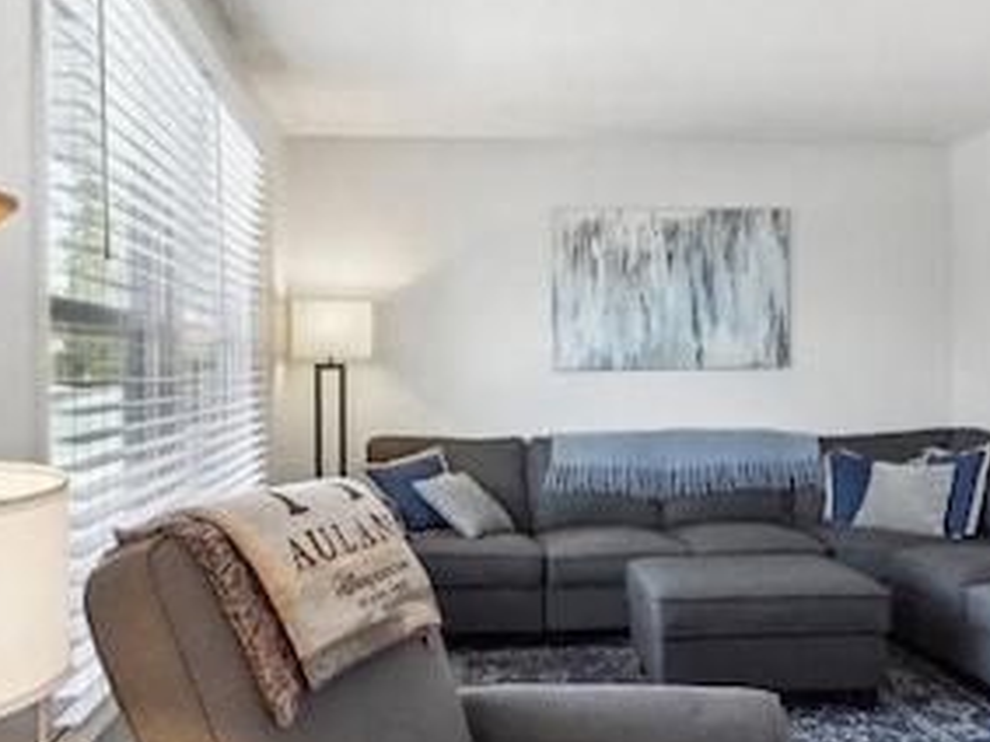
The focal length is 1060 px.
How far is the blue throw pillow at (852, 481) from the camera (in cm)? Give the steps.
Endpoints: (850, 450), (841, 525)
Actual span ≈ 35.4 cm
Span in the image = √((850 - 841)² + (525 - 450)²) = 76 px
Depth = focal length × actual span / span in the image = 1060 × 35.4 / 76 = 493.7 cm
